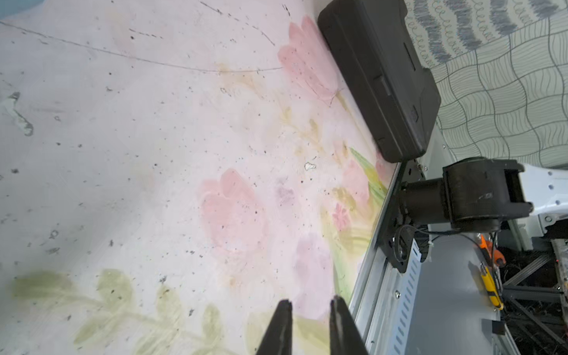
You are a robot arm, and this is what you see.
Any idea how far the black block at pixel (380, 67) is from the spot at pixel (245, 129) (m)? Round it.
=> 0.20 meters
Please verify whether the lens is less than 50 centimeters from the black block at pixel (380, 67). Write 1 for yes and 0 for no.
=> 1
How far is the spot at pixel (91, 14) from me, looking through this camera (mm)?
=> 176 millimeters
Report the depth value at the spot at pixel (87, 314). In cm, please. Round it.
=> 15 centimeters
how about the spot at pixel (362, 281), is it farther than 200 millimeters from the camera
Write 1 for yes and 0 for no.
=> 1
